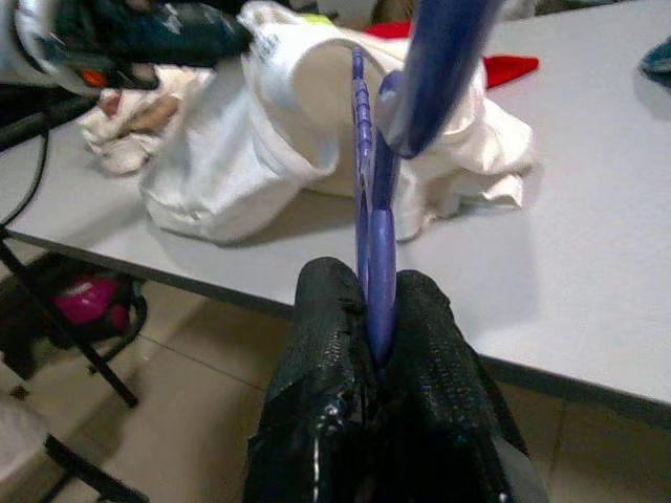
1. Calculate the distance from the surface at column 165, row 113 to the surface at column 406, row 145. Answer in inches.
22 inches
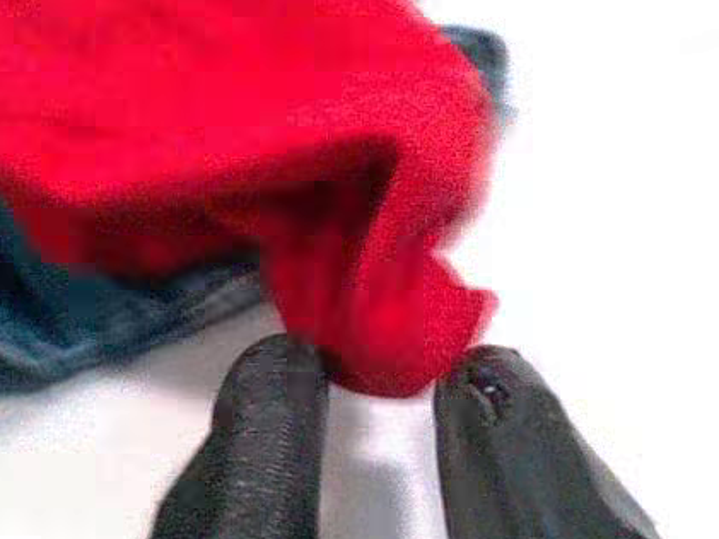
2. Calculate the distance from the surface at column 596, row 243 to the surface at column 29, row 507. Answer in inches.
7 inches
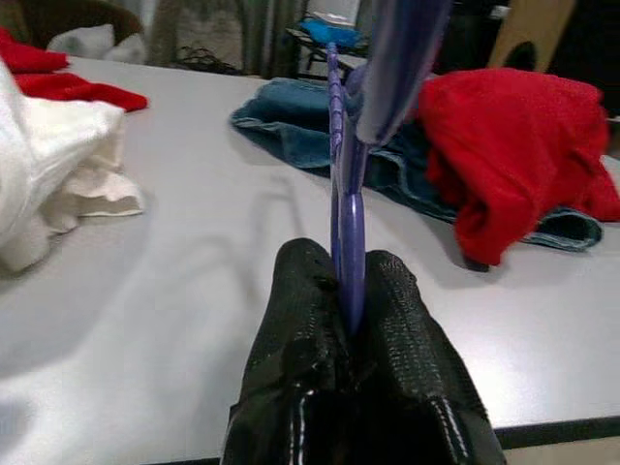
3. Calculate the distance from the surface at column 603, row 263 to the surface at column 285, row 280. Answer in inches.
13 inches
